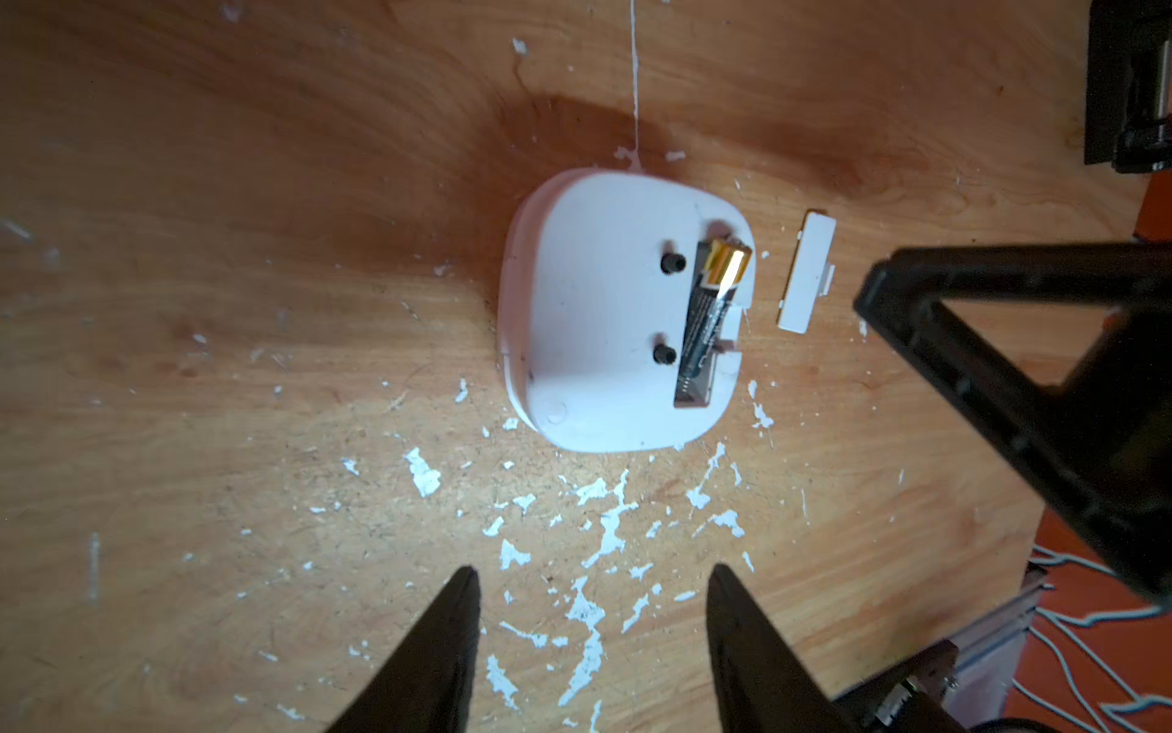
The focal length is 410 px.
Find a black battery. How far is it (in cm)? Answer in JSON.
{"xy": [709, 319], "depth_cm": 14.5}
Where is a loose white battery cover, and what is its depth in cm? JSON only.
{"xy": [804, 273], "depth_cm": 21.6}
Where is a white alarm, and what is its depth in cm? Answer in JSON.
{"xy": [590, 319], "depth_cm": 13.0}
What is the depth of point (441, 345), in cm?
15.0
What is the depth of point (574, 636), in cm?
20.6
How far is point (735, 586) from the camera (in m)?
0.086
